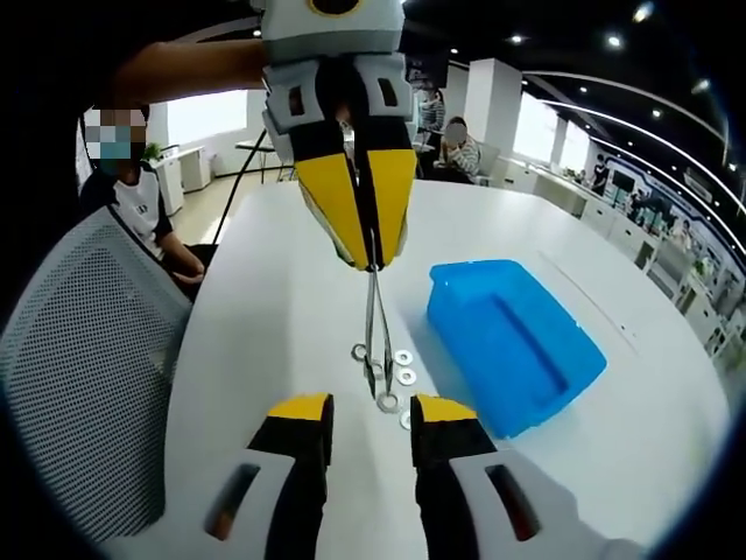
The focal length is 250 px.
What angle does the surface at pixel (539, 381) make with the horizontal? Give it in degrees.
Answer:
1 degree
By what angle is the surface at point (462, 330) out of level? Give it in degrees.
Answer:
88 degrees
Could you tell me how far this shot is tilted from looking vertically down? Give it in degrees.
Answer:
53 degrees
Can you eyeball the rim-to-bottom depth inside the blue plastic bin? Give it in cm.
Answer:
5cm
